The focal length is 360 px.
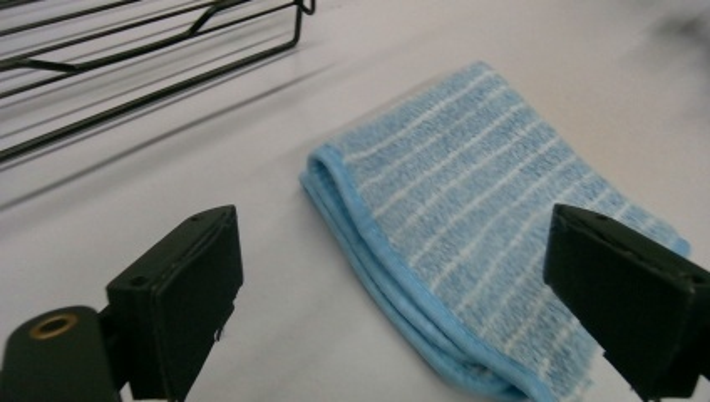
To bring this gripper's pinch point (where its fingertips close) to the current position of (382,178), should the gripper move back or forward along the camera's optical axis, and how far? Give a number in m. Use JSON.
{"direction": "forward", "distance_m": 0.058}

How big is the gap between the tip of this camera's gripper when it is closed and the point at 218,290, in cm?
5.3

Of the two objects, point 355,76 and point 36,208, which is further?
point 355,76

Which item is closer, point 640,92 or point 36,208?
point 36,208

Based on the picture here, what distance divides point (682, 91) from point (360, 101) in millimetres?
279

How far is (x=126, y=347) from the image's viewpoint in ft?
0.204

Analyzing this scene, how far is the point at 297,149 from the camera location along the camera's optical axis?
205 millimetres

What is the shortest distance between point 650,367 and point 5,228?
22.9 cm

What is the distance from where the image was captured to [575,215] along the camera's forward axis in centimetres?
8.5

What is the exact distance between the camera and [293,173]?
0.197m

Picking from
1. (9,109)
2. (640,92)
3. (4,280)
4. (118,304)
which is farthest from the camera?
(640,92)

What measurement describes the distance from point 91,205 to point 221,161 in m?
0.063

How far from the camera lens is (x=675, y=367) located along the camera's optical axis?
0.064 metres

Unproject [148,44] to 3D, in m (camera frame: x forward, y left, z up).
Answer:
(0.221, 0.127, 0.096)

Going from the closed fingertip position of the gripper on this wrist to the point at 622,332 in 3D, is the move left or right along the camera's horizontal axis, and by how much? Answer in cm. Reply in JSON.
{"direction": "right", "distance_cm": 4.4}

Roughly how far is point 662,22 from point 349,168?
1.256ft

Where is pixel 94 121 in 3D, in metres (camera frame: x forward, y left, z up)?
(0.190, 0.138, 0.042)

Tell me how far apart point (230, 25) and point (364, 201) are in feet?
0.545

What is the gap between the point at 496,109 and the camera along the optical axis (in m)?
0.211

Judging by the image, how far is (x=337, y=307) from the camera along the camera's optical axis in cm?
16.8

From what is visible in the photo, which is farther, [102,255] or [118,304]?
[102,255]

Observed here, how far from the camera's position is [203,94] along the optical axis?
0.694ft

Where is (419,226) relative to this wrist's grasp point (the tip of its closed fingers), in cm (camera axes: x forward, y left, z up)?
(5.5, -2.0, -0.4)

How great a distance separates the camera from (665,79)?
30.4cm

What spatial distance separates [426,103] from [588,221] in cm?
13.1

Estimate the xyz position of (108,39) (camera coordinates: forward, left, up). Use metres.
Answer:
(0.217, 0.149, 0.098)

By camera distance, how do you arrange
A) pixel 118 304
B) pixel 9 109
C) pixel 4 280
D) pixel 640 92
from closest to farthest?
pixel 118 304 < pixel 4 280 < pixel 9 109 < pixel 640 92
